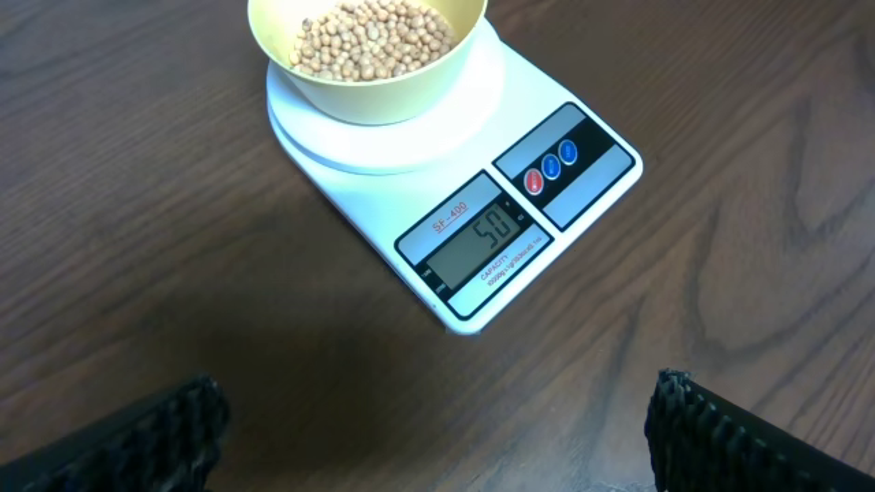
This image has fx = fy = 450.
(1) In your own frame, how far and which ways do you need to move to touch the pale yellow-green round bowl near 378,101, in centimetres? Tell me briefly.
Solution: Looks like 2.9 centimeters left, 4.1 centimeters up and 15.0 centimeters forward.
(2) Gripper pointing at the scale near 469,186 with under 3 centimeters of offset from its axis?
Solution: Yes.
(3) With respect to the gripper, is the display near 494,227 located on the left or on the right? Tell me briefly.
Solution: Right, judging by the image.
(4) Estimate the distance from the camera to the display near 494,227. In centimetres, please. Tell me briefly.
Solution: It's 23.6 centimeters away.
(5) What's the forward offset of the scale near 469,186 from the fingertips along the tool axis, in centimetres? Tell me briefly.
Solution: Around 16.2 centimeters forward.
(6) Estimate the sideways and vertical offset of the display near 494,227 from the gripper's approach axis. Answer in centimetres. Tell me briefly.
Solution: Go 2.9 centimeters right and 2.2 centimeters down.
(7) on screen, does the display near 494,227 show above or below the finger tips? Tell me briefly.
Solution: In the picture, the display near 494,227 is above the finger tips.
